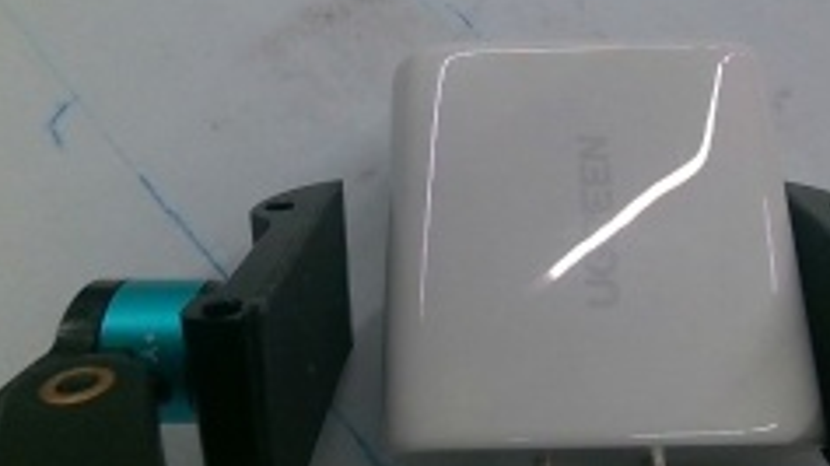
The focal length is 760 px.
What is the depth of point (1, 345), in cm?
10.7
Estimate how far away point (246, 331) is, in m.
0.07
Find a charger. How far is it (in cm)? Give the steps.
Location: (597, 313)
Endpoints: (390, 327), (803, 327)
Size in the image = 803 - 390 = 413 px
True size ≈ 4.3 cm
Distance from the camera = focal length · true size / size in the image = 760 · 4.3 / 413 = 7.9 cm
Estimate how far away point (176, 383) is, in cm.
7.5
